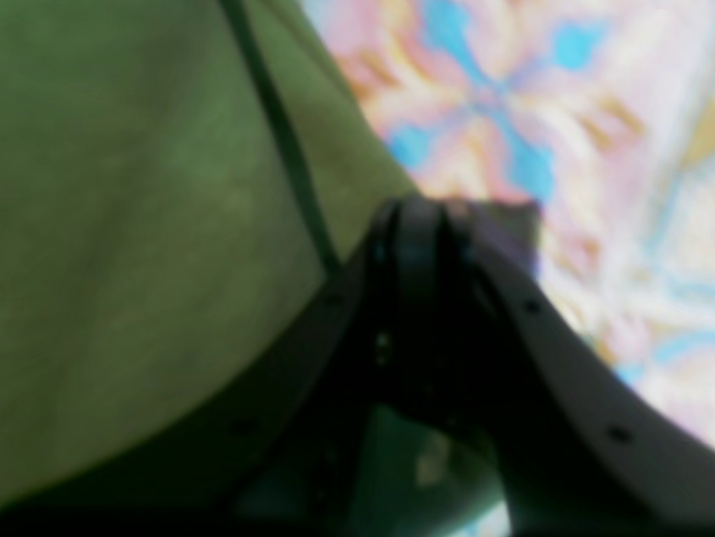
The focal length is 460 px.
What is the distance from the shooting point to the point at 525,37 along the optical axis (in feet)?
0.349

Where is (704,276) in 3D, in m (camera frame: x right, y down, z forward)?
(0.087, 0.002, 0.104)

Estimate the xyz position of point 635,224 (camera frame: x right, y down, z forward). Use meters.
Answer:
(0.070, -0.011, 0.107)

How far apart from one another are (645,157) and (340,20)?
83 millimetres

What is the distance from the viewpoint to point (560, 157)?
10.9 centimetres

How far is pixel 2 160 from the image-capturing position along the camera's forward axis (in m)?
0.128

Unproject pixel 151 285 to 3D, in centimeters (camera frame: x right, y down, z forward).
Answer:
(-5.1, 0.4, 12.6)

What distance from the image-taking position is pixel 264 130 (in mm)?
116

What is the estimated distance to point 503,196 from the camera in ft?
0.373

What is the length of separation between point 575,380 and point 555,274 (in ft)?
0.187

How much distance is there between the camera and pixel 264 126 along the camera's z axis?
116mm

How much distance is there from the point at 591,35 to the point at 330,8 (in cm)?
6.4

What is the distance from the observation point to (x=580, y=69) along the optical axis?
0.343 ft

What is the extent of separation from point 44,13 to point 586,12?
5.09 inches

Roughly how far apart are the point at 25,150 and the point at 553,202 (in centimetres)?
13.2

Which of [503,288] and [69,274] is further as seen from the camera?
[69,274]

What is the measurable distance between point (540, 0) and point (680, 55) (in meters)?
0.036

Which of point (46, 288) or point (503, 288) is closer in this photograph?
point (503, 288)

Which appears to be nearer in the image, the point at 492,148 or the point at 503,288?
the point at 503,288

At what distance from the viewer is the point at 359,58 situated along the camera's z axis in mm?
116

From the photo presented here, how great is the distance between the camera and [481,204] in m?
0.115
